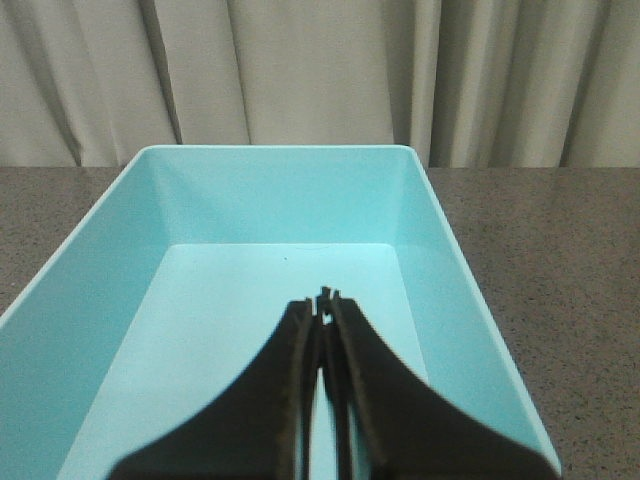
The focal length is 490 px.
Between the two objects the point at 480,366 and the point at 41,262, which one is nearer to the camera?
the point at 480,366

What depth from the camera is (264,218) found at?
47.0cm

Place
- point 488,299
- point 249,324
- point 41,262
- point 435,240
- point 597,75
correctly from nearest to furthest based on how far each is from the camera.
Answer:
point 435,240 < point 249,324 < point 488,299 < point 41,262 < point 597,75

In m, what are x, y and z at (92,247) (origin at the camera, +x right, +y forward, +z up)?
(-0.153, 0.330, -0.020)

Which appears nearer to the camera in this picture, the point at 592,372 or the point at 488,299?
the point at 592,372

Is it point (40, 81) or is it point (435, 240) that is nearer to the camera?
point (435, 240)

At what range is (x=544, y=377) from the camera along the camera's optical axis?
343 mm

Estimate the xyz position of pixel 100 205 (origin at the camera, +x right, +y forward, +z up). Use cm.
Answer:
(-15.4, 34.4, 0.9)

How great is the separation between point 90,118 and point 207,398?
44.2cm

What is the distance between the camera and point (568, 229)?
1.694 feet

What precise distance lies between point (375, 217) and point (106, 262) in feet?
0.78

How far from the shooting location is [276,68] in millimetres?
588

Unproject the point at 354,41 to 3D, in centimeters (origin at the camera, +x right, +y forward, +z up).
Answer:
(3.9, 56.6, 20.3)

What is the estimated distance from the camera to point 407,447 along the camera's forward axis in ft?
0.20

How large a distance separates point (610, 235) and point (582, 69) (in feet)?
0.75

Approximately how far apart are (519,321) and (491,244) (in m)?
0.11

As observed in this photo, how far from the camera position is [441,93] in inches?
24.82

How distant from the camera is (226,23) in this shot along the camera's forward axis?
1.801 ft

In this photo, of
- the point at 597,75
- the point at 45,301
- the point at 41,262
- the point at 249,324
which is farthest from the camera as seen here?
the point at 597,75

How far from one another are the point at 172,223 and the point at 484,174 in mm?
397

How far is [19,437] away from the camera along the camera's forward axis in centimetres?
24.7

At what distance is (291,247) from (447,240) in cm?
20.3

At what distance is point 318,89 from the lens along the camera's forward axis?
0.60m
